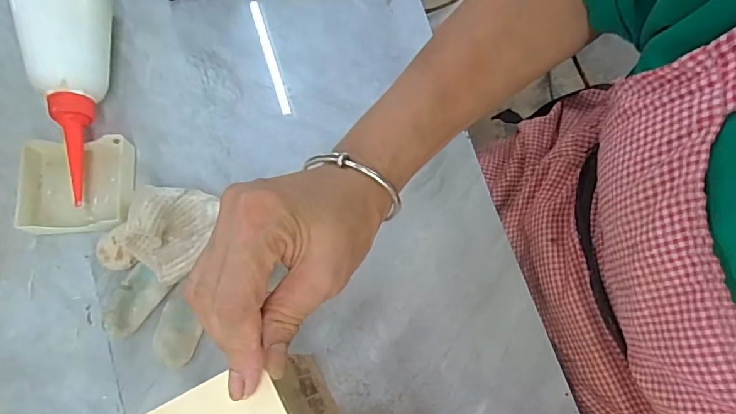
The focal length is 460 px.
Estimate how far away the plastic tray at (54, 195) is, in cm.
35.2
